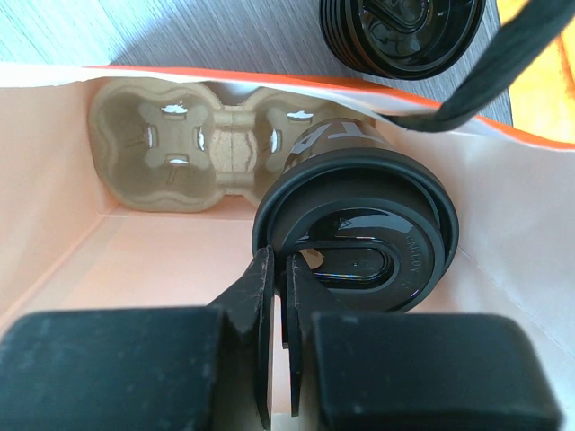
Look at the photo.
Input: Estimate the distance between the camera and the takeout coffee at [377, 225]. (in centimetres)
Output: Around 13.3cm
Input: Compute the depth of point [384, 72] in camera coordinates. (in centimetres)
Output: Around 22.1cm
Input: I want to know how far point [325, 297] is from the camera. (in centimetres)
Output: Around 9.0cm
Input: Let me know the depth of point [329, 65]. (in centimetres)
Output: Around 29.1cm
Input: the depth at point [276, 240], in centimetres?
Output: Around 14.0cm
Input: Can you tell me whether point [385, 65] or point [183, 127] is closer to the camera?
Output: Point [385, 65]
Input: What depth would a depth sensor at the camera report for point [194, 109], in centimetres?
Output: Around 24.6cm
